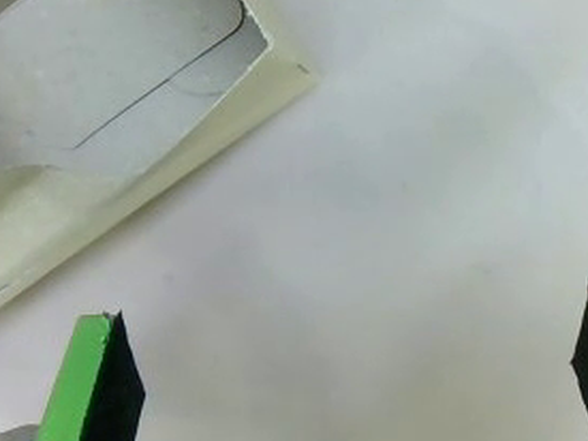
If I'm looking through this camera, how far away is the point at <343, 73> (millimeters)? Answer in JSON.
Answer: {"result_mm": 238}
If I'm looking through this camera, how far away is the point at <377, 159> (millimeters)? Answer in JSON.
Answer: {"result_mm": 238}
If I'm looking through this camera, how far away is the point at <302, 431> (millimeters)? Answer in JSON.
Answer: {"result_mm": 246}
